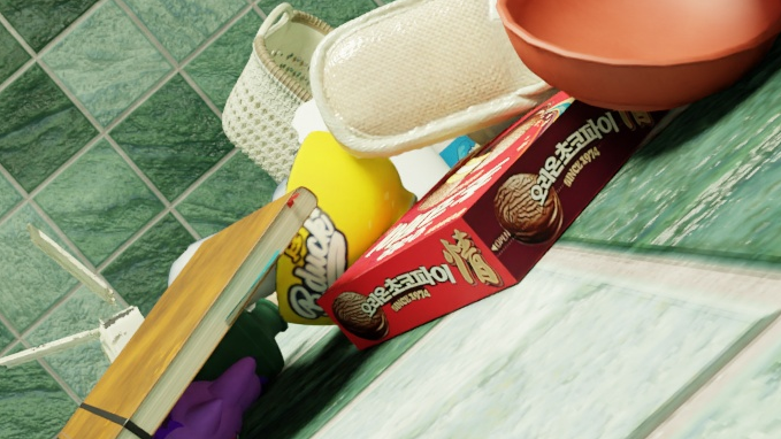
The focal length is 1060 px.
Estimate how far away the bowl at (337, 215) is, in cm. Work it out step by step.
Opposite edges: (366, 158), (293, 323)
Real span ≈ 10.8 cm
Apparent span = √((366 - 293)² + (323 - 158)²) = 180 px
Distance = focal length × real span / apparent span = 1060 × 10.8 / 180 = 63.6 cm
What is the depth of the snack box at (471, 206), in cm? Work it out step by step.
Opposite edges: (357, 347), (605, 110)
Real span ≈ 17.1 cm
Apparent span = √((605 - 357)² + (347 - 110)²) = 343 px
Distance = focal length × real span / apparent span = 1060 × 17.1 / 343 = 52.8 cm
